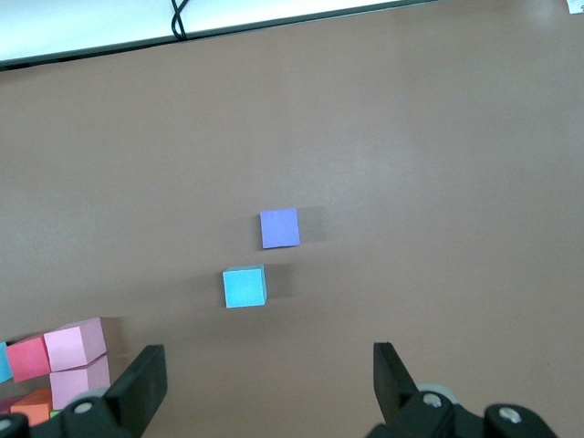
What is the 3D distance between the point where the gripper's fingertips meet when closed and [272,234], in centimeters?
40.1

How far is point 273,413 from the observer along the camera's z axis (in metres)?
0.620

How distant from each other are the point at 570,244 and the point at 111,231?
2.660 ft

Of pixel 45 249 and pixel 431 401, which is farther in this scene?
pixel 45 249

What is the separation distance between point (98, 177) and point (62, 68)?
204 millimetres

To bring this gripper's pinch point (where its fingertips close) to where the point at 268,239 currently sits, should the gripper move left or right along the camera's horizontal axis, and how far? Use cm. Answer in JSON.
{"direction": "left", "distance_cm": 2.9}

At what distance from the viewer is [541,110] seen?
0.616 meters

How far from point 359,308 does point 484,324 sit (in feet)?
0.731

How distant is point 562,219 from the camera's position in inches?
24.25

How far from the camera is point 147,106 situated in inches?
24.46

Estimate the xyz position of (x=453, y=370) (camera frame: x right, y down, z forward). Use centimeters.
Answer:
(28.3, 26.4, 61.9)

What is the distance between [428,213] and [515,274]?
0.188 m

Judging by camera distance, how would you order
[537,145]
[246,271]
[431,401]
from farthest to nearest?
[537,145], [246,271], [431,401]

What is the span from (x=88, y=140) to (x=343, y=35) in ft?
1.606

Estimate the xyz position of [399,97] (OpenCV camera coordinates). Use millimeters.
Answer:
(186, -217, 619)

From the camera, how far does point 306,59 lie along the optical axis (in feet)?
2.036

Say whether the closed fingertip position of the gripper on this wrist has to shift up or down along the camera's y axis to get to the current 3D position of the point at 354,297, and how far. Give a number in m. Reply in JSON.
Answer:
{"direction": "down", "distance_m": 0.076}

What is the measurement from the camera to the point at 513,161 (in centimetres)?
61.7

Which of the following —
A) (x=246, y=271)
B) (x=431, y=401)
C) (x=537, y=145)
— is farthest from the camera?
(x=537, y=145)

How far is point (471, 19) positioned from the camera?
2.027 ft

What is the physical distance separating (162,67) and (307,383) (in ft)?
2.013

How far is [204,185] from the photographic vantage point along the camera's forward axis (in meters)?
0.621

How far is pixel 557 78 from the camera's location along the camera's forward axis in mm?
616

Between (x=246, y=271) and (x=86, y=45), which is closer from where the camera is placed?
(x=246, y=271)

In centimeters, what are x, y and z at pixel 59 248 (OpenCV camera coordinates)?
(-41.6, 5.0, 62.2)

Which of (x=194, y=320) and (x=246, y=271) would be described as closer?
(x=246, y=271)

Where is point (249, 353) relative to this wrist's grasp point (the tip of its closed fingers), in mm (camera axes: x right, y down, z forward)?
(-67, 175, 457)
